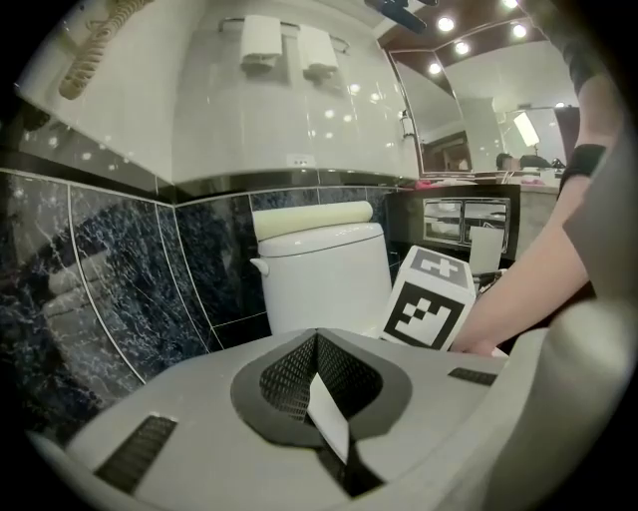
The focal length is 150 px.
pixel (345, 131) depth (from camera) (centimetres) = 50.5
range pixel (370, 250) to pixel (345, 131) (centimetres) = 50.0
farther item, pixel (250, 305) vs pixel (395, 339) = pixel (250, 305)
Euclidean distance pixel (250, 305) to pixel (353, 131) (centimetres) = 79.0
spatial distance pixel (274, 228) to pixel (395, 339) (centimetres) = 37.0
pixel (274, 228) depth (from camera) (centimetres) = 40.0
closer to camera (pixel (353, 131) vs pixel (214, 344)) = pixel (214, 344)
